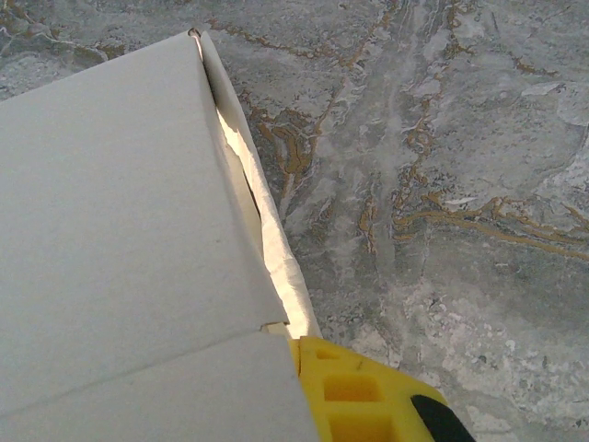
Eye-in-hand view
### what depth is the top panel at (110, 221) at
8.6 centimeters

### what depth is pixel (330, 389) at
7.0 centimeters

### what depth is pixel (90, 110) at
11.2 centimeters

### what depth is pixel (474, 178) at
13.3 centimeters

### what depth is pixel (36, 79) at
17.5 centimeters

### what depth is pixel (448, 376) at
11.5 centimeters

